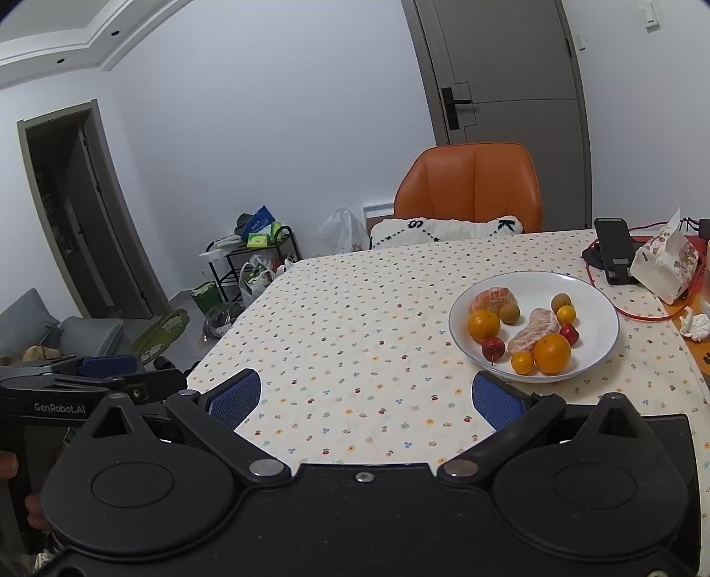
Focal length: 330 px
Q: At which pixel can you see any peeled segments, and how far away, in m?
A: (535,329), 0.35 meters
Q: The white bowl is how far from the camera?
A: 0.34 meters
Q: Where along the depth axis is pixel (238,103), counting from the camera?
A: 1.76 meters
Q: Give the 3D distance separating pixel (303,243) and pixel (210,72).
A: 1.39 meters
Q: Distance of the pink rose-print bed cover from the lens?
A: Not in the image
